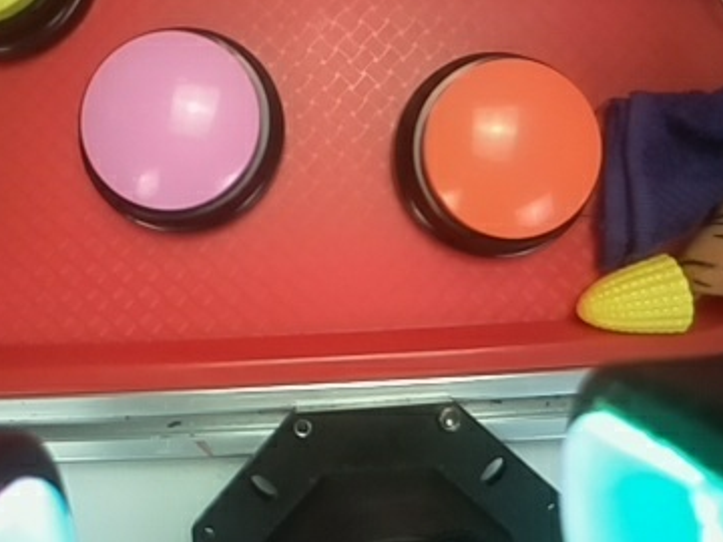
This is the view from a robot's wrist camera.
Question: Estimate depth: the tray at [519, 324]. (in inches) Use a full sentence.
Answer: The camera is separated from the tray at [519, 324] by 11.8 inches.

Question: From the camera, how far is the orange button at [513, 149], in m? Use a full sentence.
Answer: The distance from the camera to the orange button at [513, 149] is 0.263 metres.

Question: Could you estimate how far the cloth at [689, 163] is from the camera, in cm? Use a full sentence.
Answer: The estimated depth of the cloth at [689, 163] from the camera is 28.1 centimetres.

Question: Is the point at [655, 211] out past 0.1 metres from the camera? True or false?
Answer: True.

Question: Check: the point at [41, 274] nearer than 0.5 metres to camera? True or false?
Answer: True.

